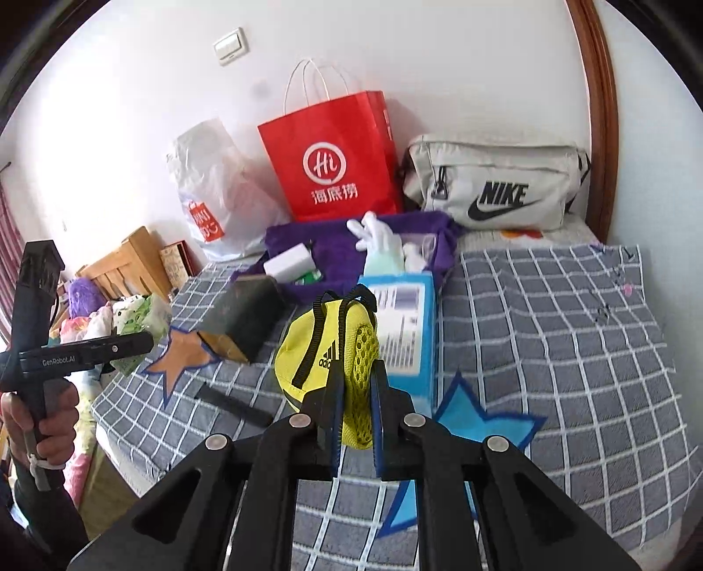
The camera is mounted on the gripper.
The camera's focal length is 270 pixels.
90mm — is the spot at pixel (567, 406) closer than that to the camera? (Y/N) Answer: N
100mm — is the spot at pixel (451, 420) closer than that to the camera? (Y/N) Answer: N
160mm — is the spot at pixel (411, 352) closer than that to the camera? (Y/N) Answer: N
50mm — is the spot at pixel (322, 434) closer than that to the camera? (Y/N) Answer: N
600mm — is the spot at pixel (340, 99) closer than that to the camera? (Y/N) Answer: Y
